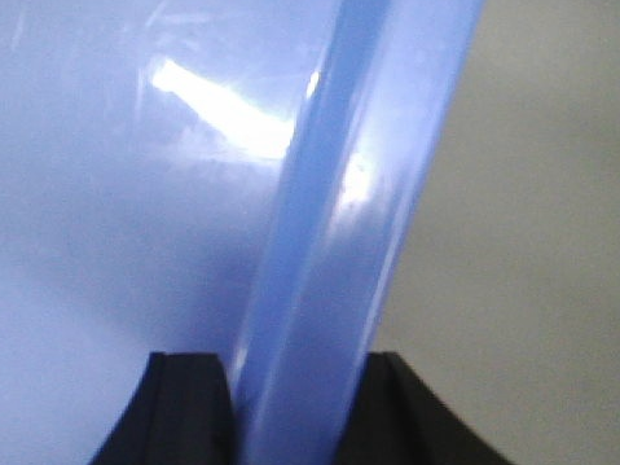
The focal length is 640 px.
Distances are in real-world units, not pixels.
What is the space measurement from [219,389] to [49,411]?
0.08 metres

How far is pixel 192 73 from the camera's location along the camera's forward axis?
0.14 metres

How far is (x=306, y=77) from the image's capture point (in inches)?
5.57

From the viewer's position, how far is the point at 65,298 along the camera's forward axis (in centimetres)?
15.3

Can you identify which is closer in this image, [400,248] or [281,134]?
[400,248]

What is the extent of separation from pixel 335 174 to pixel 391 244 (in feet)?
0.05

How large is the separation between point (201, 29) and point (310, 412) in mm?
91

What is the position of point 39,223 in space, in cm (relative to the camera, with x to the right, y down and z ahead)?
(-6.5, -0.2, 15.1)

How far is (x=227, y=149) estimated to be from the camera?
0.15 m

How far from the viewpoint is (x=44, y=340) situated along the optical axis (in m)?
0.15

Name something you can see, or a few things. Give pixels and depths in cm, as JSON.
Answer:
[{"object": "tray", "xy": [25, 193], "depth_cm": 15.0}]

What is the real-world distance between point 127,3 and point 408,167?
0.270 feet

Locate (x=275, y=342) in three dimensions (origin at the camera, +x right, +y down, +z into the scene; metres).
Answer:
(-0.006, 0.018, 0.103)

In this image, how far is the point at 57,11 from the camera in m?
0.14

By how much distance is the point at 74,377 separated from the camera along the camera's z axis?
0.16m

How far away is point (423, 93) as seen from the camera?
0.327ft

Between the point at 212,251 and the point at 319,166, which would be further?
the point at 212,251

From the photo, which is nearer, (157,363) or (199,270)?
(157,363)
